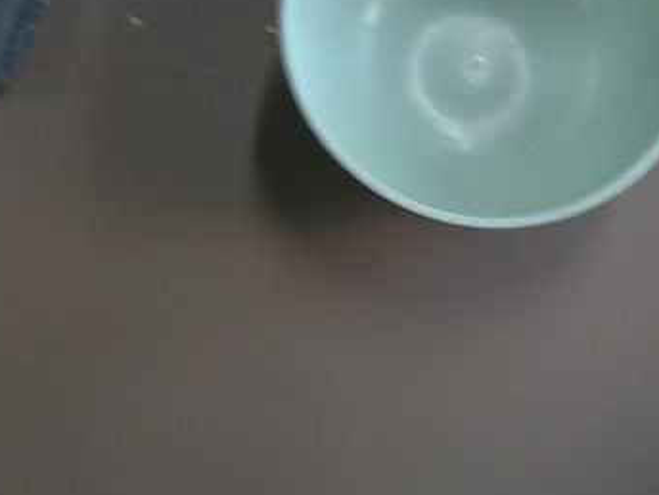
the spot at pixel [334, 338] depth value	32 cm.
the spot at pixel [441, 156] z distance from camera	32 cm.
the spot at pixel [428, 156] depth from viewpoint	32 cm.
est. distance the spot at pixel [368, 361] to the spot at pixel [228, 71]	12 cm.
